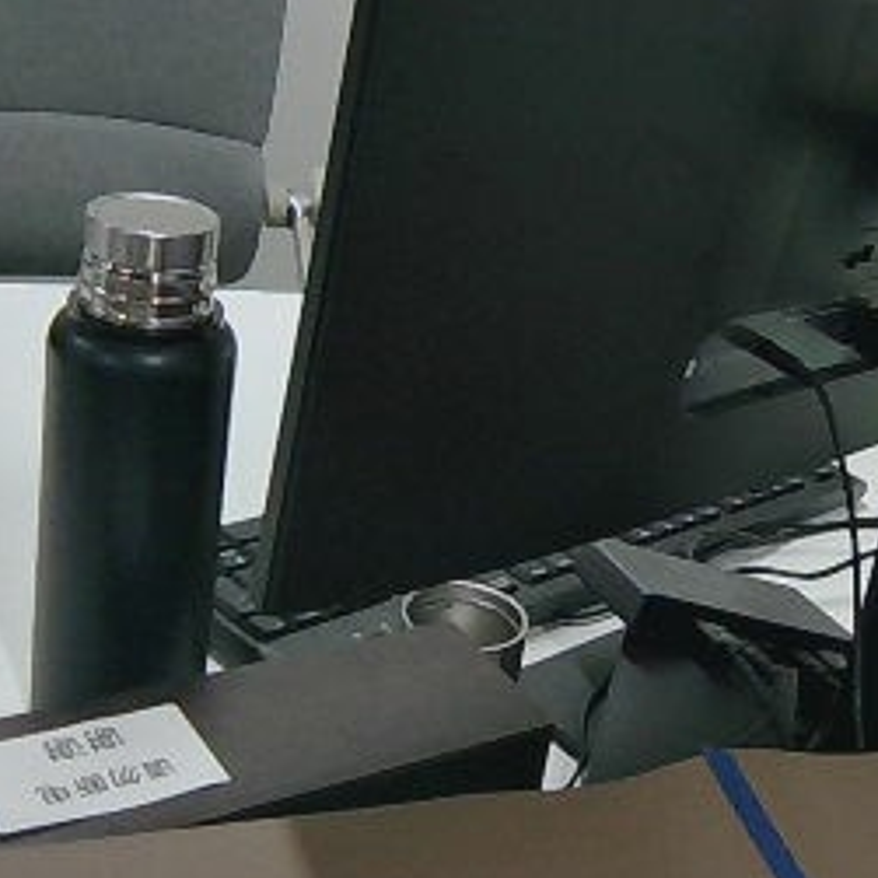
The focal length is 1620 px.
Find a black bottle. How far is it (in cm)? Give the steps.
Position in the image: (141, 337)
Edges: (42, 448), (223, 457)
Size in the image = √((223 - 42)² + (457 - 448)²) = 181 px
Physical size ≈ 6.7 cm
Depth = focal length · physical size / size in the image = 1620 · 6.7 / 181 = 60.0 cm
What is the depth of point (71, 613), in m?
0.64
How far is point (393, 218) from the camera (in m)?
0.49
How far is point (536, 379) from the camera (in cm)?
56.7
